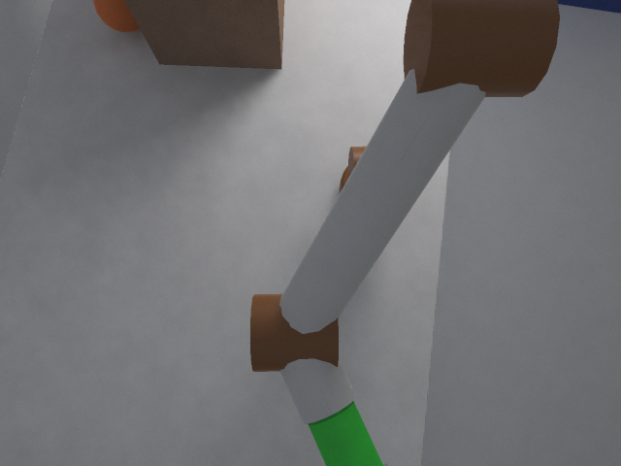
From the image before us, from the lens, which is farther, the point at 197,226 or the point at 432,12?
the point at 197,226

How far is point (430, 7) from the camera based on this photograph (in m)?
0.242

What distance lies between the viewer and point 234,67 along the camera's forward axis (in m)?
0.722

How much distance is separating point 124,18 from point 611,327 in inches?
67.26

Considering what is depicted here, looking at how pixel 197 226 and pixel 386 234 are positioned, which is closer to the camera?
pixel 386 234

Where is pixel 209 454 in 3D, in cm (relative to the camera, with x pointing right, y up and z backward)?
(-14.1, -30.9, -61.3)

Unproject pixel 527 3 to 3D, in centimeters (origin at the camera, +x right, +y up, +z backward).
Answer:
(11.9, 12.6, -24.2)

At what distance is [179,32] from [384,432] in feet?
2.115

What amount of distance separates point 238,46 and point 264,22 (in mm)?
71

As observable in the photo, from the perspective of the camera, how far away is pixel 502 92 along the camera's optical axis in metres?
0.271

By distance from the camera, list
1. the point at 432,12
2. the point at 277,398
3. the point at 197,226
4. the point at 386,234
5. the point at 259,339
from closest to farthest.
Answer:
the point at 432,12 → the point at 386,234 → the point at 259,339 → the point at 277,398 → the point at 197,226

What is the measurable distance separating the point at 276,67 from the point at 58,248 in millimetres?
439

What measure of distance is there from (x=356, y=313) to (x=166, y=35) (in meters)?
0.494

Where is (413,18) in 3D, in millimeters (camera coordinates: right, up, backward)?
(65, 134, -275)

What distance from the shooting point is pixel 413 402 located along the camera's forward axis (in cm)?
63.4

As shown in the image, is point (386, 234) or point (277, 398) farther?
point (277, 398)

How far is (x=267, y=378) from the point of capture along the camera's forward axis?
63.4 centimetres

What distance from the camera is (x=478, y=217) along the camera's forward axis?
62.32 inches

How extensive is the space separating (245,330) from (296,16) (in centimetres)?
52.4

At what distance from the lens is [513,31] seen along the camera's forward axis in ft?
0.792

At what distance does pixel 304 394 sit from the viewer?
1.154 feet

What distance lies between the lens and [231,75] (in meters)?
0.720

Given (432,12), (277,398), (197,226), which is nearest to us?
(432,12)
